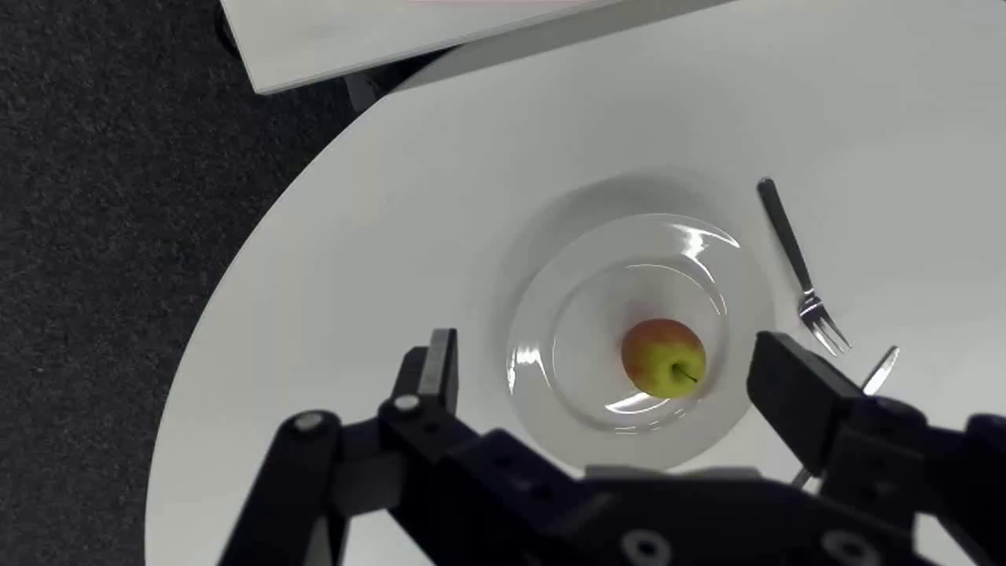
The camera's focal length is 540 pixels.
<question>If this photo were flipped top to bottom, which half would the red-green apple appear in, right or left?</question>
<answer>right</answer>
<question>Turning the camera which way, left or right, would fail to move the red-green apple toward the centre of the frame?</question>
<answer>left</answer>
